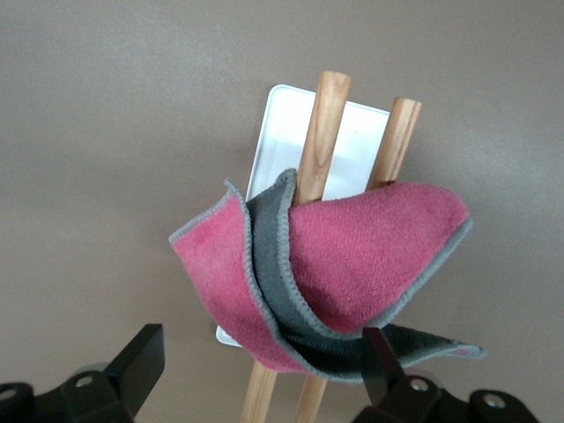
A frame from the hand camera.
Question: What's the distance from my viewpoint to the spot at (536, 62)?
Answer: Approx. 27.1 cm

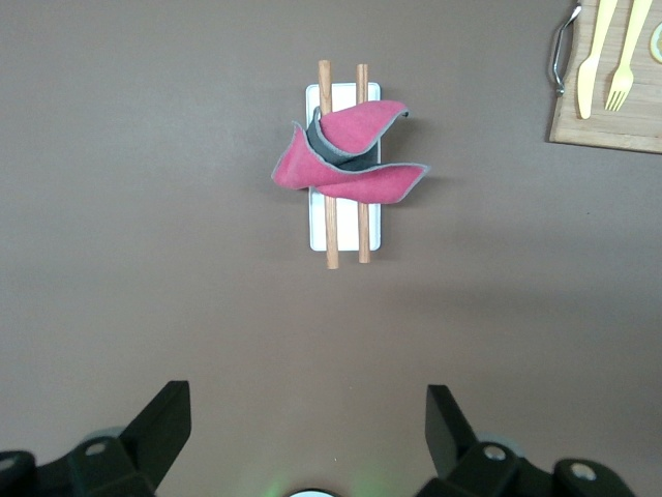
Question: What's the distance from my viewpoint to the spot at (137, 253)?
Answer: Approx. 63.6 cm

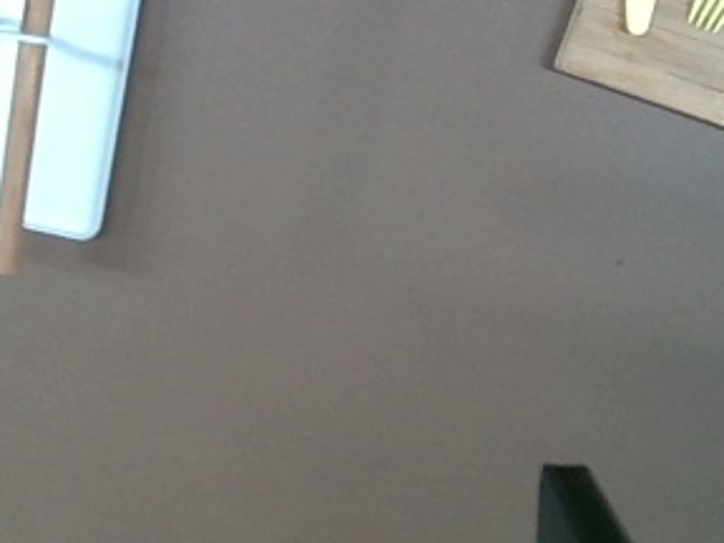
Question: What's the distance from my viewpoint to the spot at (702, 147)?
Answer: Approx. 57.6 cm

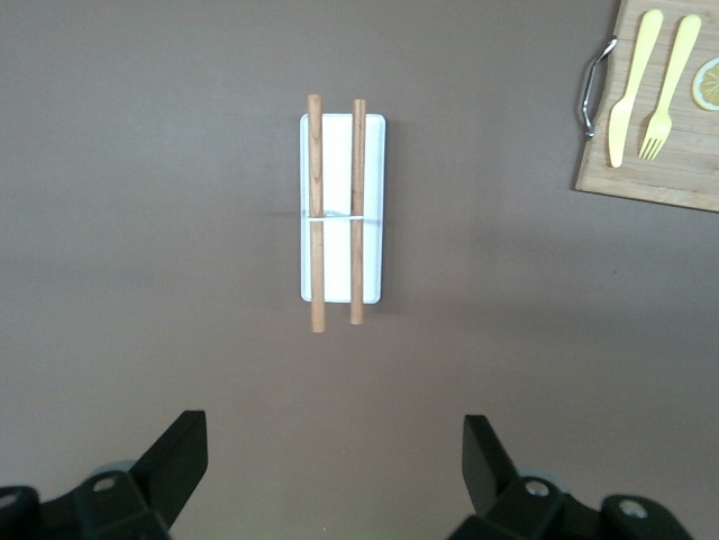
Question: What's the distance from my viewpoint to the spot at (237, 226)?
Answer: Approx. 57.9 cm

